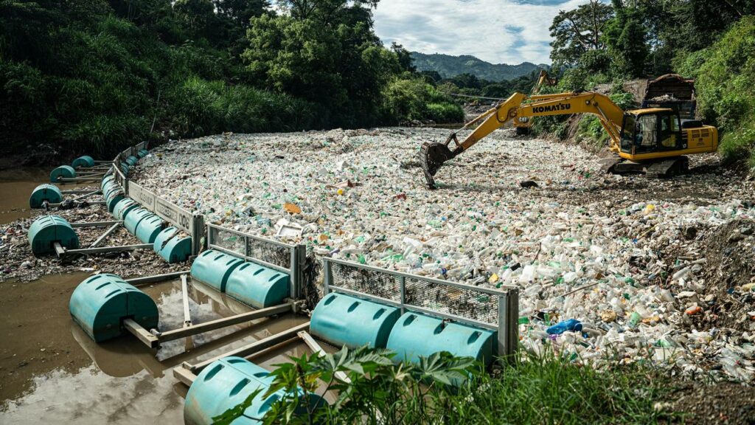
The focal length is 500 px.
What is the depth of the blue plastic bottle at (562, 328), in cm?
416.4
